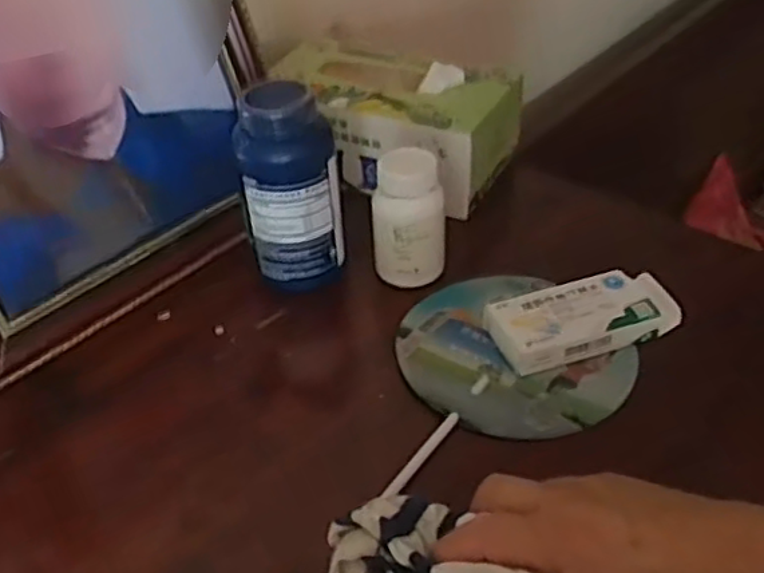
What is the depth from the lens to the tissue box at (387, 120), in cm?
72.3
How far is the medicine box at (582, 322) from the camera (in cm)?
57.3
